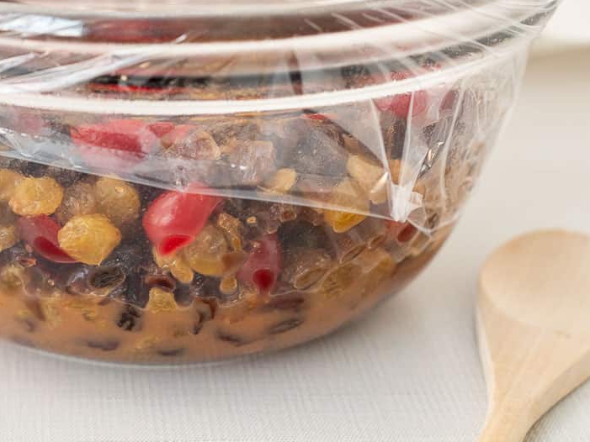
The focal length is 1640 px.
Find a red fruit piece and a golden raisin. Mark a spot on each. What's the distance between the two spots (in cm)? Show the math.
Red fruit piece: at (114, 143), depth ≈ 44.5 cm
Golden raisin: at (88, 238), depth ≈ 45.3 cm
Gap in the image plane ≈ 2.7 cm
Depth gap = 45.3 - 44.5 = 0.8 cm
Distance = √(gap in the image plane² + depth gap²) = √(2.7² + 0.8²) = 2.8 cm
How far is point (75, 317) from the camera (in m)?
0.479
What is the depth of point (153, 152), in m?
0.445
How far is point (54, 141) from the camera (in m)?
0.448
